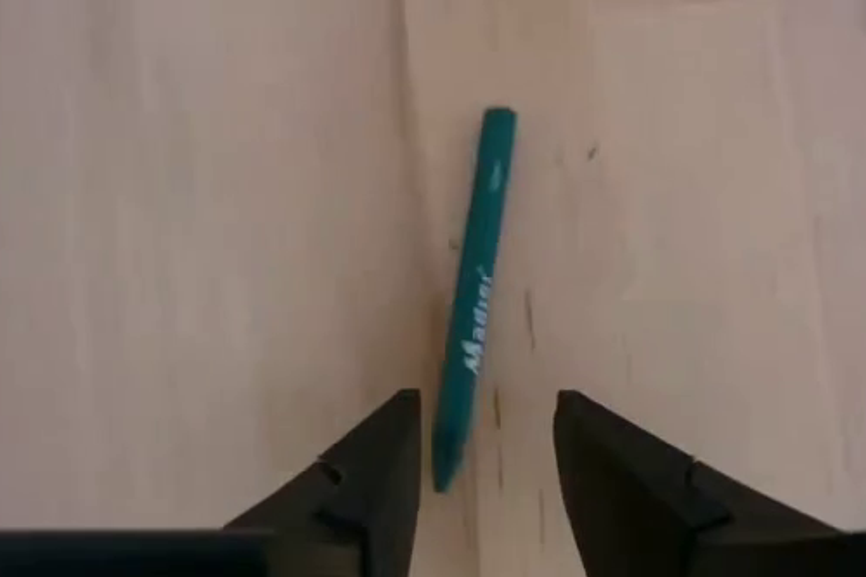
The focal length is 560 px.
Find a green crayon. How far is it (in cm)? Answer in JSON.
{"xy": [471, 298], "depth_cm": 12.5}
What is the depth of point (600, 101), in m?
0.134
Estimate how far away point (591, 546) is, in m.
0.088
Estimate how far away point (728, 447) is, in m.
0.132
